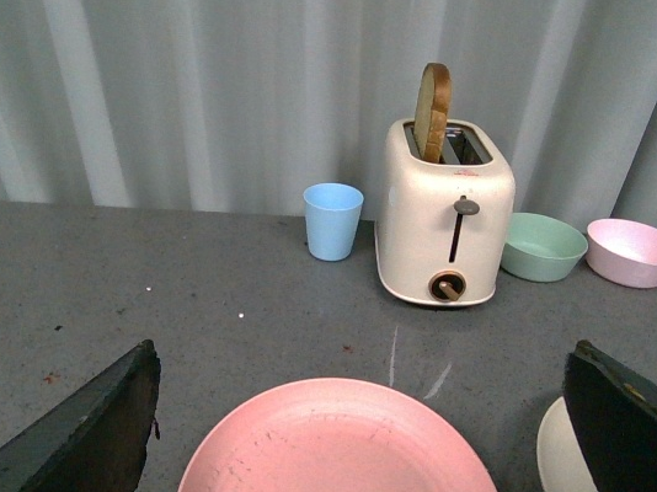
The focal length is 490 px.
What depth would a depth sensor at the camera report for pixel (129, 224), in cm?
73.6
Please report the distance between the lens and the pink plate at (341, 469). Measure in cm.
39.4
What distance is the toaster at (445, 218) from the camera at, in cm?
51.0
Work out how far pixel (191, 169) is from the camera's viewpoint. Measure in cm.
74.5
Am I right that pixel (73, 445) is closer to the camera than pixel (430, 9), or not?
Yes
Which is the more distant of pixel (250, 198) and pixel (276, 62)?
pixel (250, 198)
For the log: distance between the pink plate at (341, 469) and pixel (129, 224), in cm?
51.0
